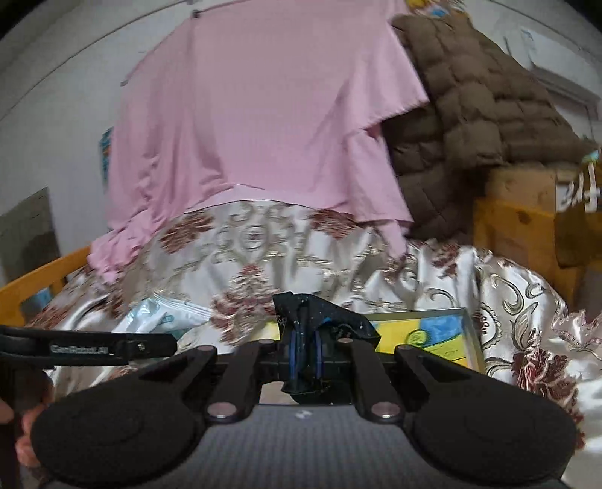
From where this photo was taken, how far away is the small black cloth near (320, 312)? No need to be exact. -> 5 inches
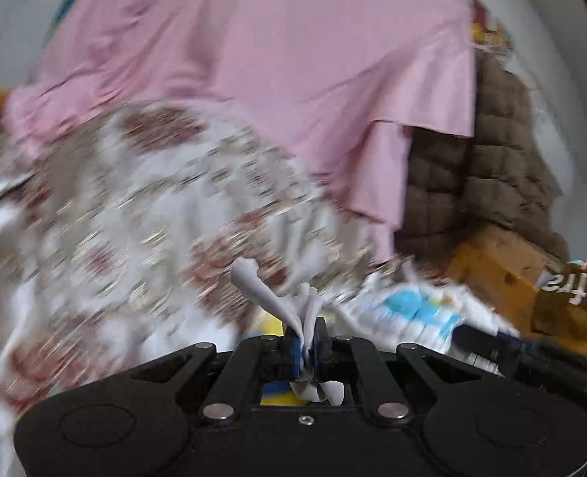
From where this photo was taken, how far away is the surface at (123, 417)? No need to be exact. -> 2 inches
